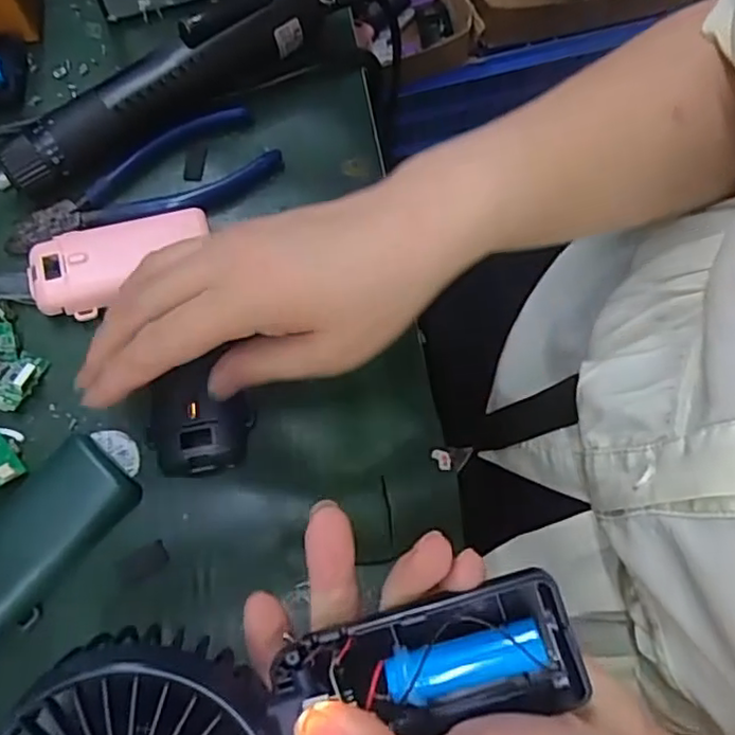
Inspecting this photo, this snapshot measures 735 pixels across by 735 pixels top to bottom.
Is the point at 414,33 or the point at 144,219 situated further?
the point at 414,33

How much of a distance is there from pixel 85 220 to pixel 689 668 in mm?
354

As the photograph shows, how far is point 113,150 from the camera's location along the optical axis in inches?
13.71

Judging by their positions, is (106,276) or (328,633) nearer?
(328,633)

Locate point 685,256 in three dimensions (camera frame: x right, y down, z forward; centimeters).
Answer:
(16.4, -5.7, 34.6)

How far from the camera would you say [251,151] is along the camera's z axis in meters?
0.381

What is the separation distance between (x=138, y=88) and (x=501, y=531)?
14.49 inches

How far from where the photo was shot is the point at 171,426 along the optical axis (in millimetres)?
310

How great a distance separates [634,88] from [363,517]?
0.239m

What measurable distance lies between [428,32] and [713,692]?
0.769 metres

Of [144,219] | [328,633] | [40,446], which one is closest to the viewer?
[328,633]

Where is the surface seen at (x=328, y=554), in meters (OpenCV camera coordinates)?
(-0.013, 0.061, 0.217)

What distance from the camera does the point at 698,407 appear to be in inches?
10.05

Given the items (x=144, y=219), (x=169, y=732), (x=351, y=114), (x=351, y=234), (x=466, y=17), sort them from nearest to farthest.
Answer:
(x=169, y=732)
(x=351, y=234)
(x=144, y=219)
(x=351, y=114)
(x=466, y=17)

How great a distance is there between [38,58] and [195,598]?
33.3cm

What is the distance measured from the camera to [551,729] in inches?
8.13

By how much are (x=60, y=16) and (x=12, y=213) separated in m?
0.146

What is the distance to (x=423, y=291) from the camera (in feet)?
0.896

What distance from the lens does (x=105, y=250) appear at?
1.087ft

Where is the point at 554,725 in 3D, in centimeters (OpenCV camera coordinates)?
(5.7, 10.9, 20.8)

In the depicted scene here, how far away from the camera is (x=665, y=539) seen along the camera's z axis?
0.261 m

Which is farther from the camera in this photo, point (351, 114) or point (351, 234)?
point (351, 114)

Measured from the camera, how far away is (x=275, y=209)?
1.197ft
